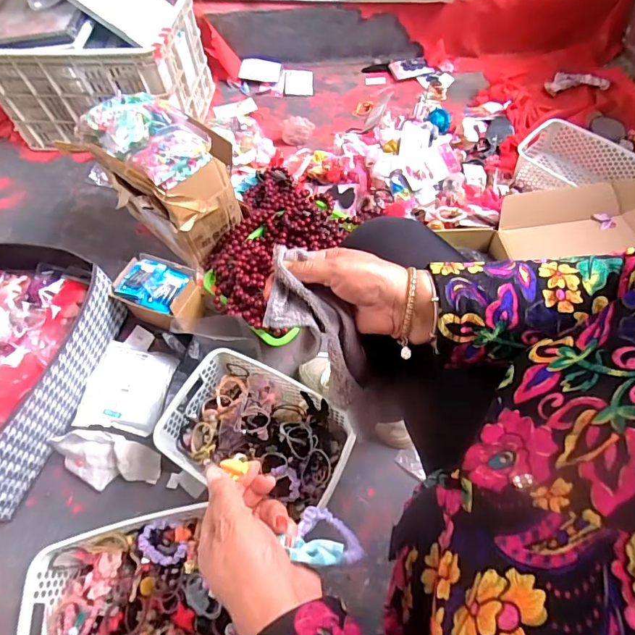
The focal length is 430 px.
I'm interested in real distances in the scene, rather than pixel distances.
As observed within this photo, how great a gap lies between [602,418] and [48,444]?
2.756ft

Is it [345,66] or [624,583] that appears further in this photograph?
[345,66]

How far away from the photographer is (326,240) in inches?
35.58

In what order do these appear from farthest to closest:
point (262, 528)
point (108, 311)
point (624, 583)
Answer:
point (108, 311) → point (262, 528) → point (624, 583)

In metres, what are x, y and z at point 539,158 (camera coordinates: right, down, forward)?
(0.603, -0.436, 1.119)

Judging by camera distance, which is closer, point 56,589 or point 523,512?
point 523,512

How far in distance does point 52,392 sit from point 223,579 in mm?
560

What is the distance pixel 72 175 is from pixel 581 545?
4.617 ft

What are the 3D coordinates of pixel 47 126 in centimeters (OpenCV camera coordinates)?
(-75.6, -54.2, 116.9)

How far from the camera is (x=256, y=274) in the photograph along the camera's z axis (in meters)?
0.85

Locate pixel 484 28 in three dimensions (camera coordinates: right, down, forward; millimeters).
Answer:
(533, -927, 1267)

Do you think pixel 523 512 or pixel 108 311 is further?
pixel 108 311

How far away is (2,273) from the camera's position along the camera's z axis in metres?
0.88

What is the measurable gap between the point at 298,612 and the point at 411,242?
0.33m

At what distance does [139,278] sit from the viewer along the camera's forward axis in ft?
2.80

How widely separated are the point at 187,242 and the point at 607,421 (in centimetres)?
82.9

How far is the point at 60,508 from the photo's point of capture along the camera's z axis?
78.9 centimetres

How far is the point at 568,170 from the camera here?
3.610 ft

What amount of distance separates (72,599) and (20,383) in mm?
326

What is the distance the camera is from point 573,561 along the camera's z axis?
19.7cm

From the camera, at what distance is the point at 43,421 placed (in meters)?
0.74

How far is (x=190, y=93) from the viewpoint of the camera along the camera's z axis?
1.18m

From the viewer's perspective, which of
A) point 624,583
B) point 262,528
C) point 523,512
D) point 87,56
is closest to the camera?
point 624,583
